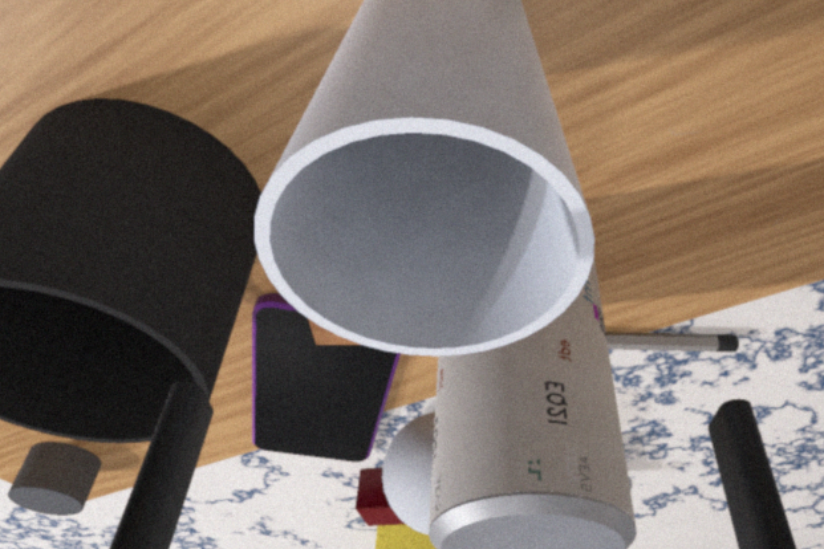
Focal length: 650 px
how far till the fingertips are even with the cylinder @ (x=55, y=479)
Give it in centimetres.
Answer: 10.5 cm
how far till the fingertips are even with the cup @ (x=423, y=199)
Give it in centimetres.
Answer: 7.3 cm
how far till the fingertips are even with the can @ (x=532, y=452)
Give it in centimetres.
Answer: 2.2 cm
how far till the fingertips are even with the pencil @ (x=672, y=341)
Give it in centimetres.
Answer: 12.2 cm
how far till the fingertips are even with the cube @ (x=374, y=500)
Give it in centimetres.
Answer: 10.8 cm
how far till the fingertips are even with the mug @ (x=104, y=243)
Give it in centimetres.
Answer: 6.2 cm
